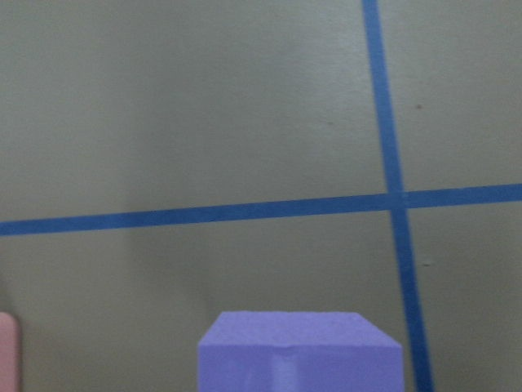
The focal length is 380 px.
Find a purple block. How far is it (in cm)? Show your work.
Pixel: (253, 351)
Endpoints: (198, 351), (401, 351)
Size in pixels = 401 − 198 = 203 px
Physical size ≈ 5.6 cm
Depth = focal length × physical size / size in pixels = 380 × 5.6 / 203 = 10.5 cm
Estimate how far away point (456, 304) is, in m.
0.22
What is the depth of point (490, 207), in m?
0.22
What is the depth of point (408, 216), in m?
0.23
